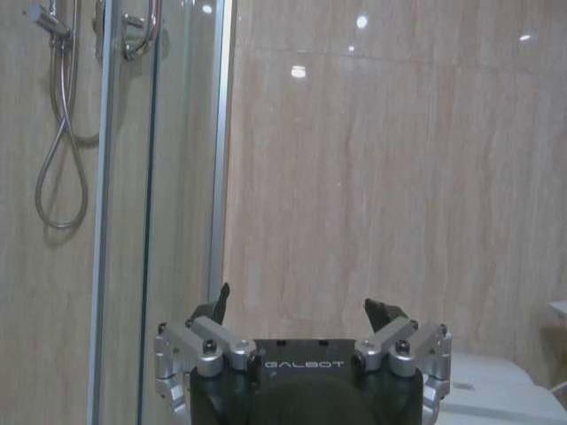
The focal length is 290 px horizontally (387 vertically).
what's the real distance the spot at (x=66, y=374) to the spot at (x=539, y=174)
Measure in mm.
Around 1454 millimetres

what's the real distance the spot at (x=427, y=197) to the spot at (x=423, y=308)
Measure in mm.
Around 246 millimetres

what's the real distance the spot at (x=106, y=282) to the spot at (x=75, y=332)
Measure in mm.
Around 638 millimetres

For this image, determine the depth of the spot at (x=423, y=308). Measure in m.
Around 0.842 metres

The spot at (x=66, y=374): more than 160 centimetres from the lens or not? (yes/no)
No

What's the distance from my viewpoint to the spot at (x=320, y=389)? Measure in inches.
Around 4.4 inches

